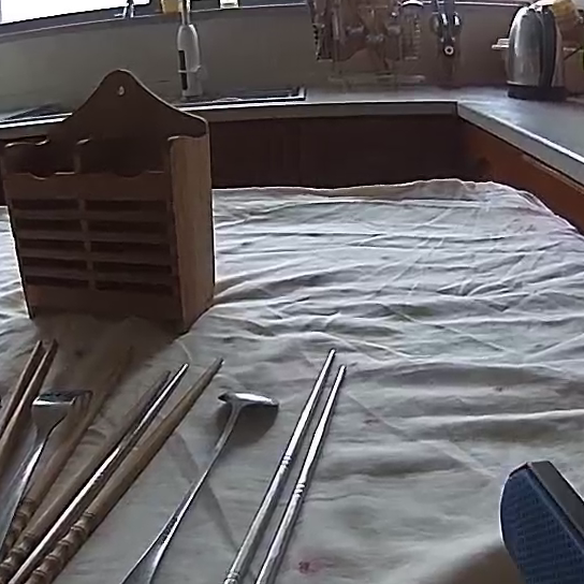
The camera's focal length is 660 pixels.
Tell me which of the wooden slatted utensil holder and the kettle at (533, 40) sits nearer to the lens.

The wooden slatted utensil holder is closest.

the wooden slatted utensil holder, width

15.8 cm or so.

